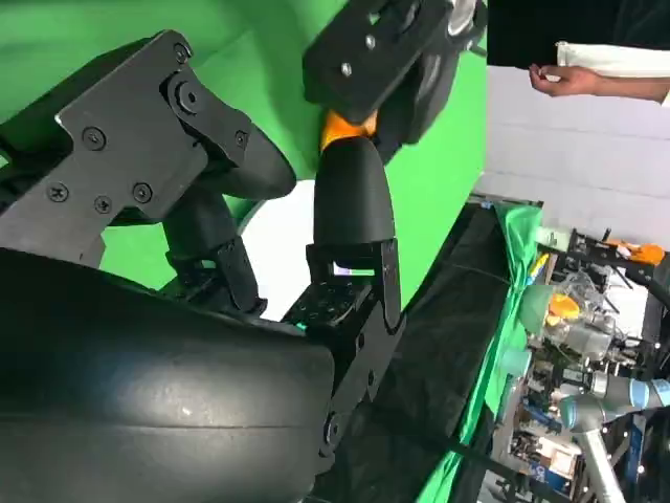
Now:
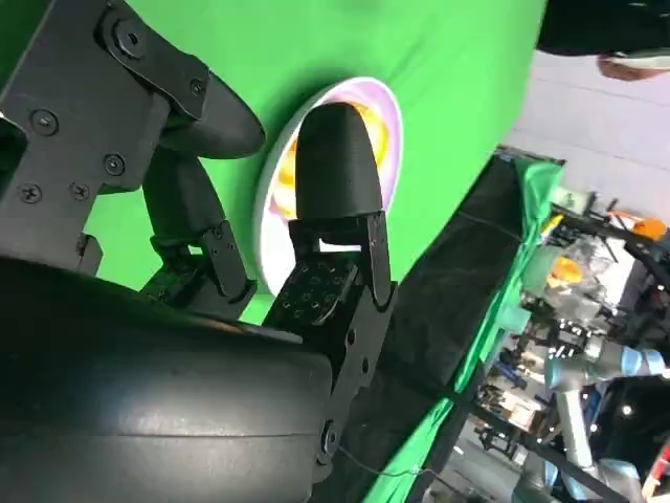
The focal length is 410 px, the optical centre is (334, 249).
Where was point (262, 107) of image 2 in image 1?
hidden
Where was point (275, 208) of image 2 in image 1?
hidden
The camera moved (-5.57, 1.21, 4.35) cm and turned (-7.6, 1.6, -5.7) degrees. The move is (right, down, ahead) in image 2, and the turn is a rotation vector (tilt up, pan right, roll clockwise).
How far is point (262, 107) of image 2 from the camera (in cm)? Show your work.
In image 1: hidden, so can't triangulate
Depth by eye ≈ 25.3 cm
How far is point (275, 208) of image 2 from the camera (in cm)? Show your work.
In image 1: hidden, so can't triangulate
Depth by eye ≈ 29.4 cm
